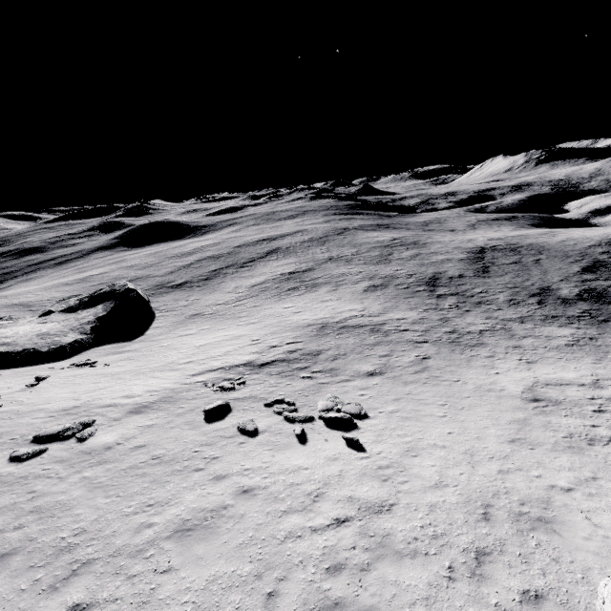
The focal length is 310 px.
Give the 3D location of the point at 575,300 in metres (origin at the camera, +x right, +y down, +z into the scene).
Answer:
(27.88, -0.54, 31.58)

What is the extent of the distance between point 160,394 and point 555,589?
16.7 m

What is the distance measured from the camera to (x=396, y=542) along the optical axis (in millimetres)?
7410

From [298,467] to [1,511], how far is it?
8.70 m

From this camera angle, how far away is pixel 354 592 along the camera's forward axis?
636 centimetres

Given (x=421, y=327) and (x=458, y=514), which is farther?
(x=421, y=327)

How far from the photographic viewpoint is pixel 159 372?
2044cm

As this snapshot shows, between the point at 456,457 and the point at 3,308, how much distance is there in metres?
72.1

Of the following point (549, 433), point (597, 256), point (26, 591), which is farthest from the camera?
point (597, 256)

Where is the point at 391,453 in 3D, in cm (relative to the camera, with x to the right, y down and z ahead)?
(311, 534, 1098)

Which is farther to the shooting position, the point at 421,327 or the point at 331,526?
the point at 421,327

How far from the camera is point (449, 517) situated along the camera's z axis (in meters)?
8.12

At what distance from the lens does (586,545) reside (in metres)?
7.32

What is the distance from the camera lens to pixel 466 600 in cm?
616

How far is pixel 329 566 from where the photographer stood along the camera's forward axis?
6.90 metres

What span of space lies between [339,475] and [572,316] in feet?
100

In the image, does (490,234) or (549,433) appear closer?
(549,433)

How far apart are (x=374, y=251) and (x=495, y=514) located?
176 feet

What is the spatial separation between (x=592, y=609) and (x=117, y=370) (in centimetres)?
2472

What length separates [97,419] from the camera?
1411 centimetres

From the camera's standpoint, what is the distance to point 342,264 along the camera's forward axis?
53531 millimetres

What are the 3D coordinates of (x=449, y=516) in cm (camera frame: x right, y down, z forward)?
(385, 564, 819)

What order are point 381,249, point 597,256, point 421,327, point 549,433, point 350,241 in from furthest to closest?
point 350,241
point 381,249
point 597,256
point 421,327
point 549,433
